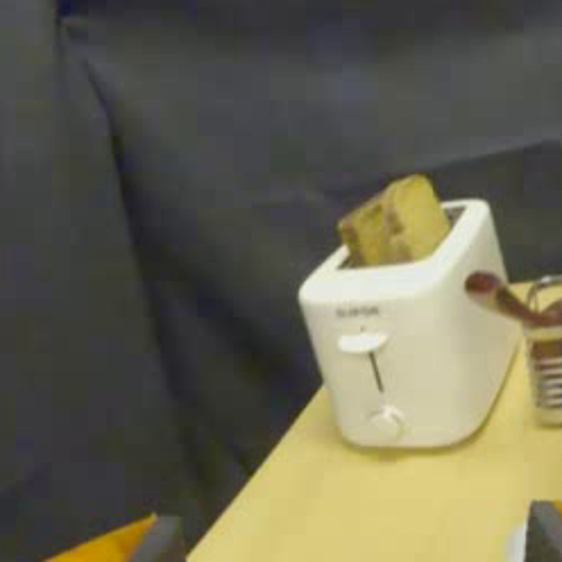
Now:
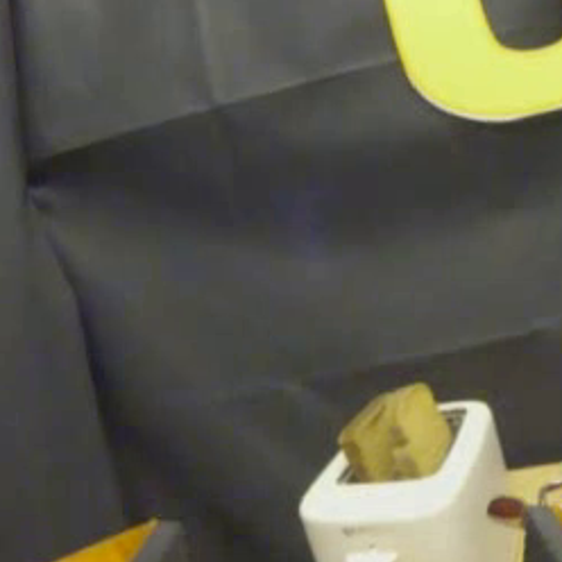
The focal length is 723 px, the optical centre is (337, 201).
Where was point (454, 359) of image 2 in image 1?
[463, 168]
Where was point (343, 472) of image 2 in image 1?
[343, 260]
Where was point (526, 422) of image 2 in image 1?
[530, 232]
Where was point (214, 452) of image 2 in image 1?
[234, 256]
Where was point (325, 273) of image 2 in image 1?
[340, 88]
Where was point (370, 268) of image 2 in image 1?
[383, 83]
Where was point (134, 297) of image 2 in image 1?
[162, 118]
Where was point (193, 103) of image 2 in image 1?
out of view
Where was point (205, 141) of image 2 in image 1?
out of view
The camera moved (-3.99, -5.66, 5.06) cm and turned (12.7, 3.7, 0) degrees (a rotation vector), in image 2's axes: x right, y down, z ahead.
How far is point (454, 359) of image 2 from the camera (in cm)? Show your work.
Same point in image 1: (463, 168)
Lens distortion: too large to triangulate
Estimated depth ≈ 82.3 cm
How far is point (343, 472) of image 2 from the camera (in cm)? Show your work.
Same point in image 1: (343, 260)
Lens distortion: too large to triangulate
Estimated depth ≈ 55.5 cm
